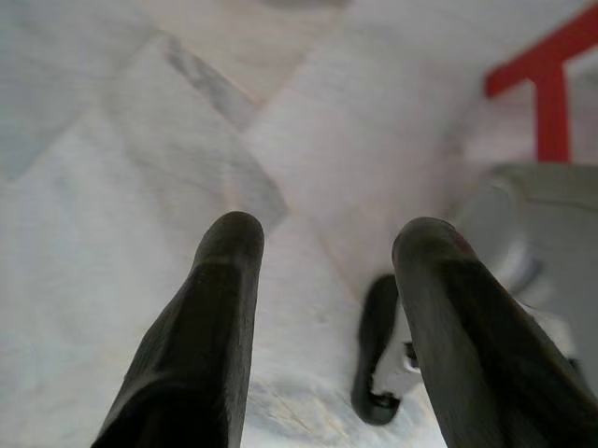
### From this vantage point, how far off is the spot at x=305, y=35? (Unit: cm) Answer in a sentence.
It's 58.0 cm away.

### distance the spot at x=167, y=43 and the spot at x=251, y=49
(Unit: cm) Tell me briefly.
Around 13.1 cm, point to point.

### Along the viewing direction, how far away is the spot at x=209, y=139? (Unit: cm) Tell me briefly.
56.6 cm or so.

